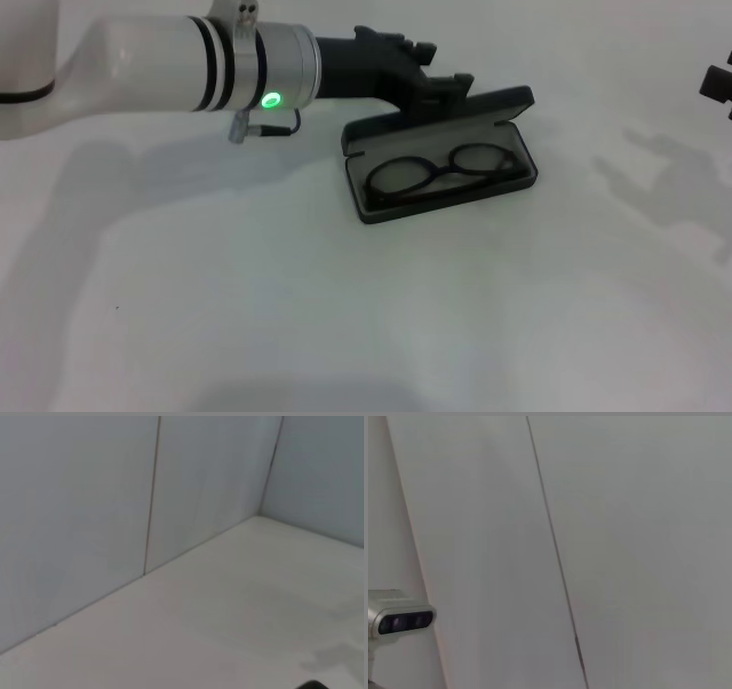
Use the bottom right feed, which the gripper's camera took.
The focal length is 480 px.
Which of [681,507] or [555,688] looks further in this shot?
[555,688]

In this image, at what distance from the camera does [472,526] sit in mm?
770

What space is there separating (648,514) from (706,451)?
0.295ft

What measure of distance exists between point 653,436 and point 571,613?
9.97 inches

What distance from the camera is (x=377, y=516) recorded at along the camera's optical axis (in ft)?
2.858

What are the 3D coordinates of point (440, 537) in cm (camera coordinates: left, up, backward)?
(19.0, 2.5, -84.9)

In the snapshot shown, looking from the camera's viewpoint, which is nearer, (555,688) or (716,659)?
(716,659)

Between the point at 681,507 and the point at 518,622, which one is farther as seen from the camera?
the point at 518,622

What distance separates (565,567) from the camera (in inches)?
24.72

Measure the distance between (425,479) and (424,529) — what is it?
9.3cm

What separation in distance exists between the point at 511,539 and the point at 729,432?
35.4 cm

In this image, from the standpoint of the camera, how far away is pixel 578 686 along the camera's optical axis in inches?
25.70

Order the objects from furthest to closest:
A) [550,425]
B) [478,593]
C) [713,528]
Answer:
[478,593]
[550,425]
[713,528]

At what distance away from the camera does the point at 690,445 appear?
1.547ft

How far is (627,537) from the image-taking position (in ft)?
1.787

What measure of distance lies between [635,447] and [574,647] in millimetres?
278

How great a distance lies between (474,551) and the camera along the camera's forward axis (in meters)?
0.783

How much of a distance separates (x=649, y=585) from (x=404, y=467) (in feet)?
1.810

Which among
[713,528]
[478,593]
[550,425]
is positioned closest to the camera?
[713,528]

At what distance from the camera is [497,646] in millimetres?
779

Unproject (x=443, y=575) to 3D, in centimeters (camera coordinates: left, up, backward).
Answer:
(18.8, -4.1, -86.3)

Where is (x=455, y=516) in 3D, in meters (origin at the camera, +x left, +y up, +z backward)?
(0.155, 0.059, -0.802)

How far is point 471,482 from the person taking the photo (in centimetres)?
75.4
